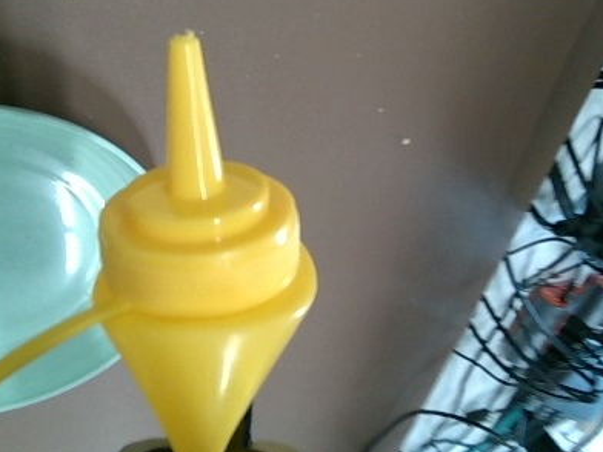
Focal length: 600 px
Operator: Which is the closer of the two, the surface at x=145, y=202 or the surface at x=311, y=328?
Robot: The surface at x=145, y=202.
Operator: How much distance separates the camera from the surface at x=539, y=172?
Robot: About 0.469 meters.
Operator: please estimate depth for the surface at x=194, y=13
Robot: About 0.263 meters.
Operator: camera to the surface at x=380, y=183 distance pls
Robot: About 0.396 meters.
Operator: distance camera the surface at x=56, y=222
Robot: About 0.293 meters.
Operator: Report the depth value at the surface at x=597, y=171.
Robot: About 0.494 meters.
